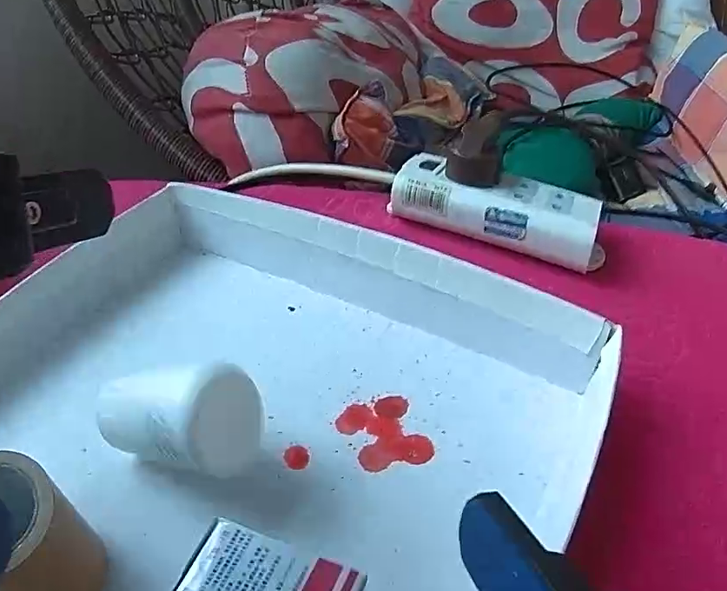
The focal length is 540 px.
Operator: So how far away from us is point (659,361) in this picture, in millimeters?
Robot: approx. 241 millimeters
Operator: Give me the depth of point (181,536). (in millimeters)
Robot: approx. 172 millimeters
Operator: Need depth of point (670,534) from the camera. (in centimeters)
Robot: approx. 17.1 centimeters
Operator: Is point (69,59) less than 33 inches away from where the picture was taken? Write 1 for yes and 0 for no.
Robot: 1
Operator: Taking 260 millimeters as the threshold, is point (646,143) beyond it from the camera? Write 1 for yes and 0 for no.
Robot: 1
